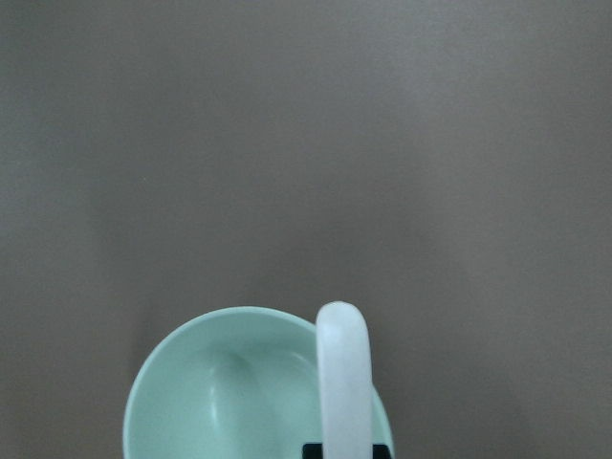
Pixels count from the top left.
depth to the spot at pixel 264,104 - 0.279 meters.
range to the spot at pixel 350,370 - 0.126 meters.
the spot at pixel 588,253 distance to camera - 0.239 meters.
the spot at pixel 458,385 depth from viewpoint - 0.247 meters.
real distance the spot at pixel 350,370 to the spot at pixel 457,173 - 0.164 meters.
